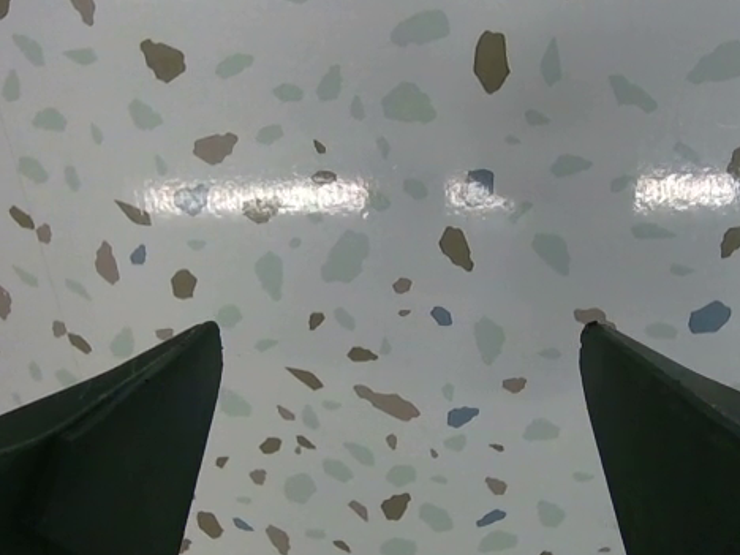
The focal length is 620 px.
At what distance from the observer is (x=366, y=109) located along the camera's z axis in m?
0.231

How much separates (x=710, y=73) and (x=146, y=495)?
0.201 meters

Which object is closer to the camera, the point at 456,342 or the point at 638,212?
the point at 638,212

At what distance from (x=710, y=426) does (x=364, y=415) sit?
8.46 inches

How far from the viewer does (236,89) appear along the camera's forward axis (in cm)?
24.2

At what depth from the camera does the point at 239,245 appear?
0.886ft

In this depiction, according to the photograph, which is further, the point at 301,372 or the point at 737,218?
the point at 301,372

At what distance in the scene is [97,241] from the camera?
0.953ft

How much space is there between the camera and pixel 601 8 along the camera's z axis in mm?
196

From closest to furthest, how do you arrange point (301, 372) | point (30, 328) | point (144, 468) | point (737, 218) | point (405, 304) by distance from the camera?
point (144, 468) → point (737, 218) → point (405, 304) → point (301, 372) → point (30, 328)

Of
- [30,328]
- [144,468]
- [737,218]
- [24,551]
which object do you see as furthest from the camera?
[30,328]

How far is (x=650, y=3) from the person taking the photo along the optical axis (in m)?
0.192

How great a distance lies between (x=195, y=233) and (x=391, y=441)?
129mm

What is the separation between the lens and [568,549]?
0.288 metres

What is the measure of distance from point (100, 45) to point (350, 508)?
239mm

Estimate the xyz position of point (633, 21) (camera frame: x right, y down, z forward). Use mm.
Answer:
(86, -83, 195)

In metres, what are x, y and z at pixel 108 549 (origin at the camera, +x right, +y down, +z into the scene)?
(-0.039, 0.041, 0.096)

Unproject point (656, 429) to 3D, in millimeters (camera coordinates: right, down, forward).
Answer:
(48, 26, 102)

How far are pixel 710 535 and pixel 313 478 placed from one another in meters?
0.249

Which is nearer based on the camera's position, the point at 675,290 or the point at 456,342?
the point at 675,290

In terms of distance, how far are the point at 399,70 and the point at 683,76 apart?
9.7 centimetres

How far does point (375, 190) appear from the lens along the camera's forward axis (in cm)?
24.3

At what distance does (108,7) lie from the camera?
243 mm
